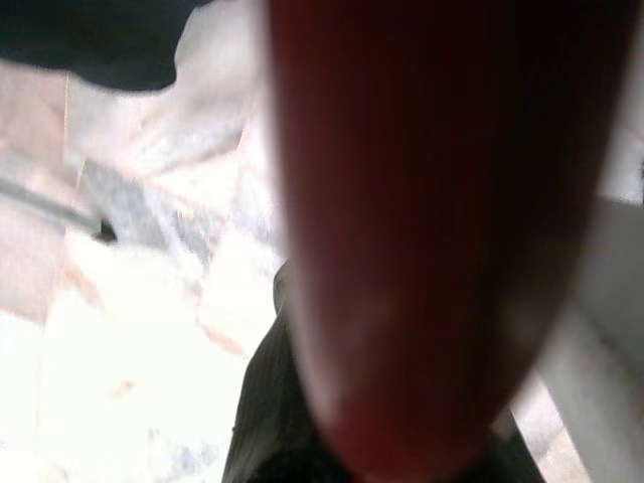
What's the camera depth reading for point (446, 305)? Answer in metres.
The depth of point (446, 305) is 0.078 meters.
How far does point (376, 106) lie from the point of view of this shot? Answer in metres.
Point (376, 106) is at a depth of 0.077 meters.
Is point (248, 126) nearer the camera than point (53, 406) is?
Yes.
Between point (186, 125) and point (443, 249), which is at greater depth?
Out of point (186, 125) and point (443, 249), the one further from the camera is point (186, 125).
